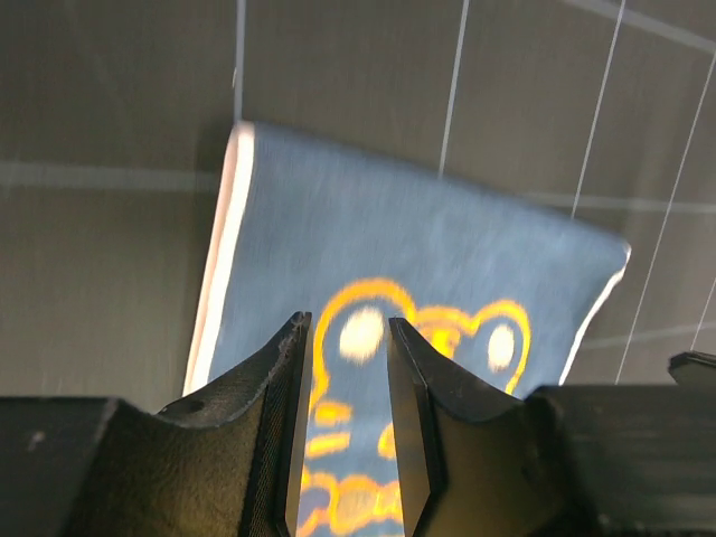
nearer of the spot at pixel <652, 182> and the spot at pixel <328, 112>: spot at pixel <328, 112>
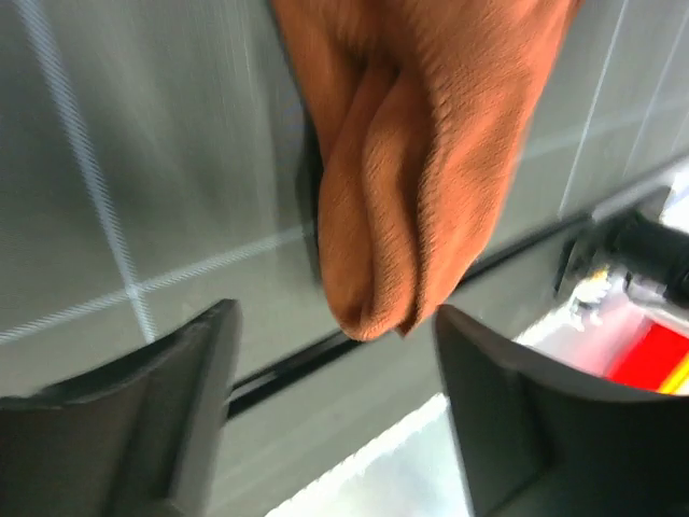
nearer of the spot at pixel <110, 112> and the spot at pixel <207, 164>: spot at pixel <110, 112>
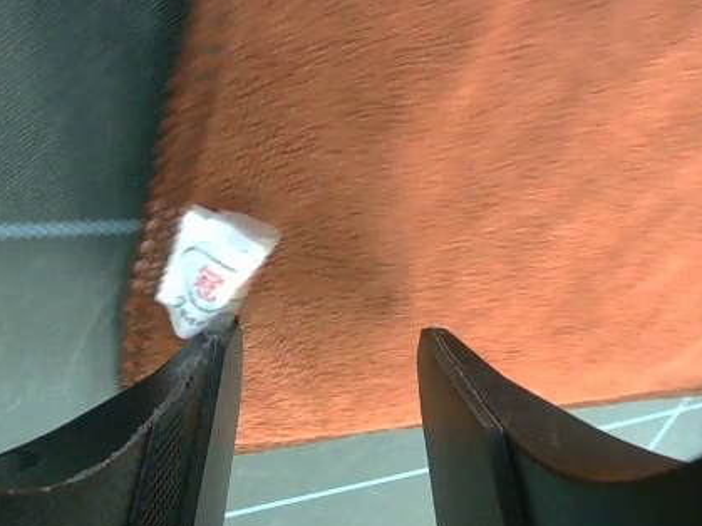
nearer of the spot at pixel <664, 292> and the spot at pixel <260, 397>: spot at pixel <260, 397>
